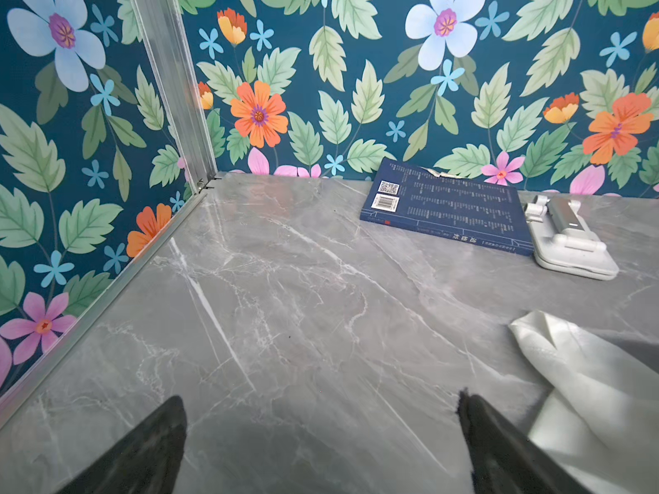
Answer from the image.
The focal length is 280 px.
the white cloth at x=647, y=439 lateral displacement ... right: 7.8 inches
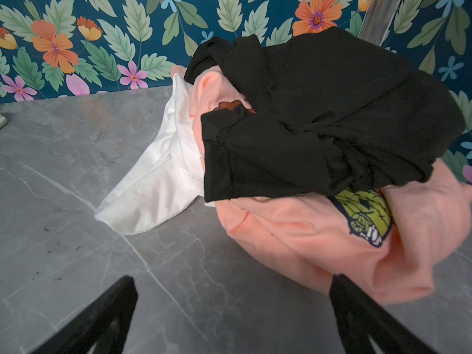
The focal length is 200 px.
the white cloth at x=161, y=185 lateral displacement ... left: 2.8 inches
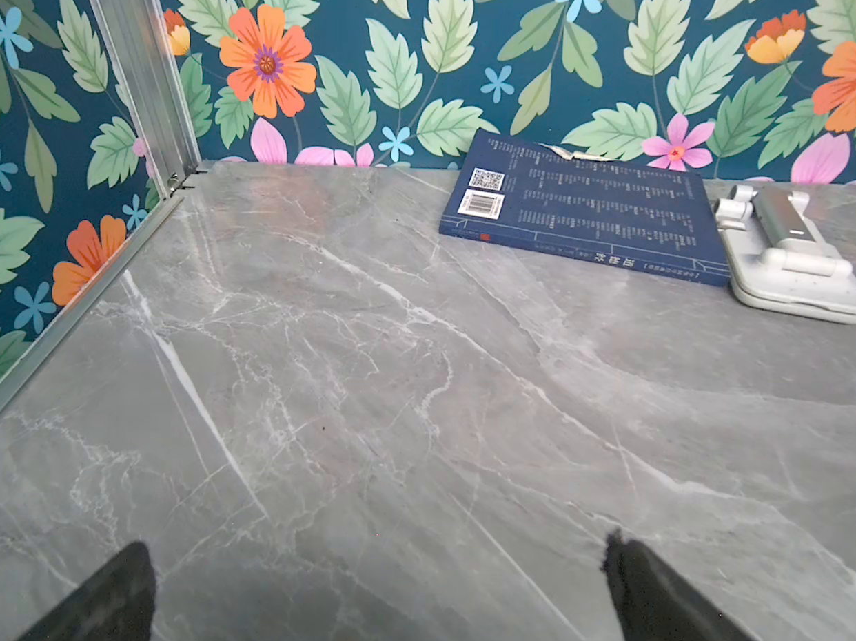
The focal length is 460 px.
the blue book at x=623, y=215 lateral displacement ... right: 6.8 inches
